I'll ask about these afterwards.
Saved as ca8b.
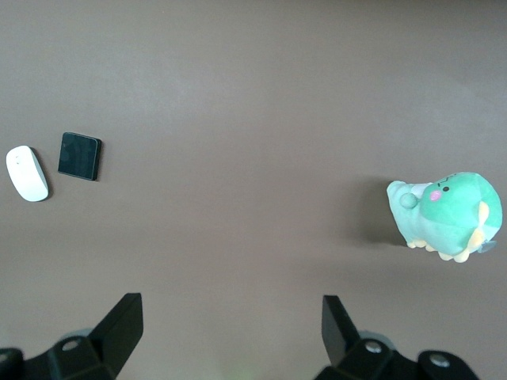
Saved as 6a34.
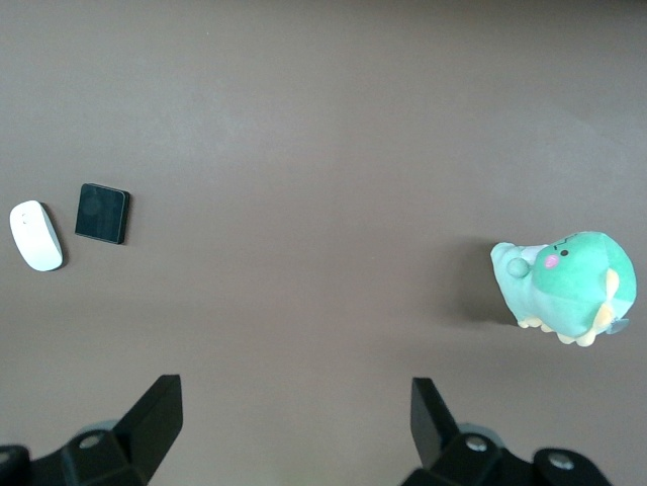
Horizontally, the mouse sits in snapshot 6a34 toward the left.
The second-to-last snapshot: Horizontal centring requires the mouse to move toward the right.
